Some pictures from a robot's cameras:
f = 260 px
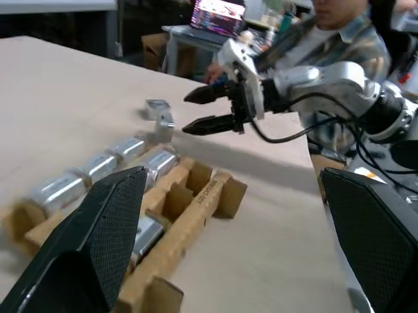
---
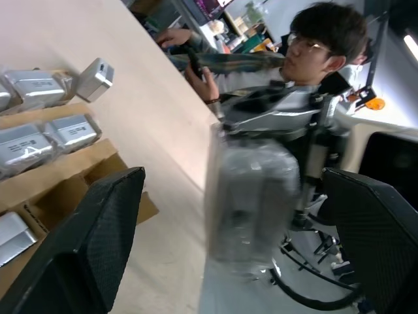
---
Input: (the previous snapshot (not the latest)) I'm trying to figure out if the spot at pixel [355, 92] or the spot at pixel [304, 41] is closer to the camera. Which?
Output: the spot at pixel [355, 92]
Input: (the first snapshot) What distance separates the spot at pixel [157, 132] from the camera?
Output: Looks like 40.7 cm.
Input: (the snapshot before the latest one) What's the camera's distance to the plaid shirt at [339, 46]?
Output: Depth: 84.7 cm.
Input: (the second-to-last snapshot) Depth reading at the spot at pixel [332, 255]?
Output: Approximately 29.6 cm.
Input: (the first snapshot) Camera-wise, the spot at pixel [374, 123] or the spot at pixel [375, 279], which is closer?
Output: The spot at pixel [375, 279] is the nearer one.
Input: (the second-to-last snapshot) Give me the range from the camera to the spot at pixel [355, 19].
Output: About 84.3 cm from the camera.
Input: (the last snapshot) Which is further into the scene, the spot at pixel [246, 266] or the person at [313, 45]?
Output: The person at [313, 45] is the farther one.
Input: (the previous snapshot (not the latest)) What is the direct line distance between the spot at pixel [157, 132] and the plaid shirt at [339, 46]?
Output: I'd say 74.9 cm.
